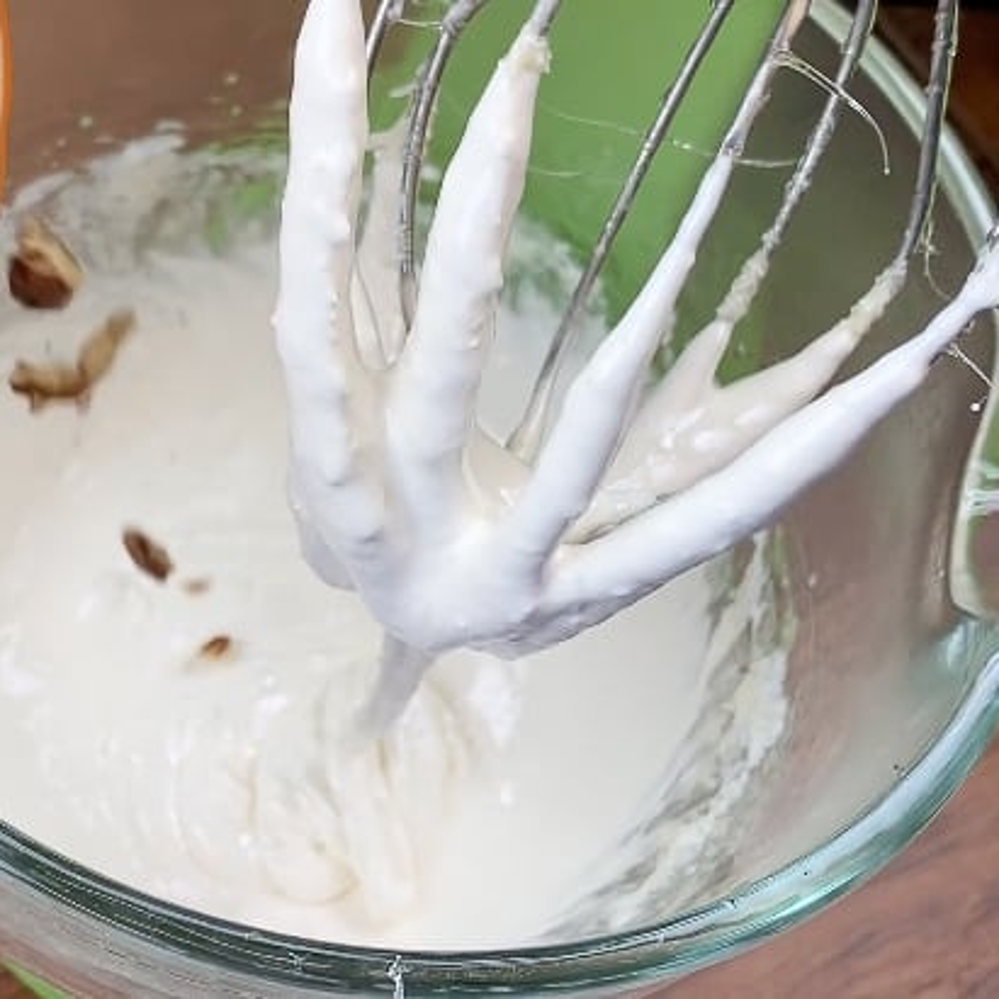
In the real world, how long is the chopped pecan at (x=76, y=370)?
(A) 87 millimetres (B) 19 millimetres (C) 53 millimetres (D) 32 millimetres
=> B
Tell me the distance between the camera and the chopped pecan at (x=76, y=370).
(A) 224 millimetres (B) 422 millimetres
=> B
